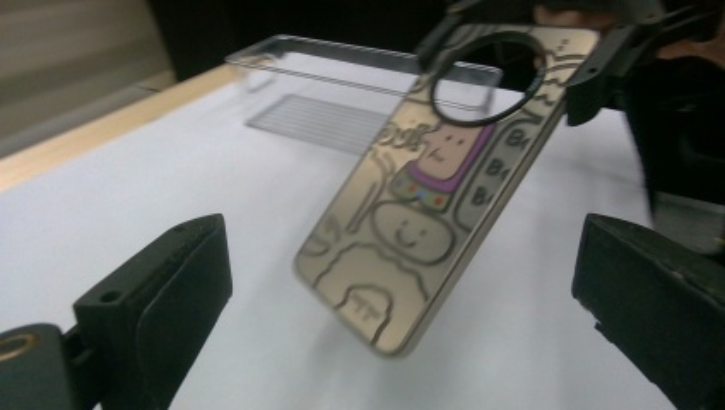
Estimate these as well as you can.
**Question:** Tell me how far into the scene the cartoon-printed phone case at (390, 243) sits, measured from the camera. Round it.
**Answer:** 17 cm.

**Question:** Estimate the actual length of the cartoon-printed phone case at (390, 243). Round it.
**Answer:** 17 cm.

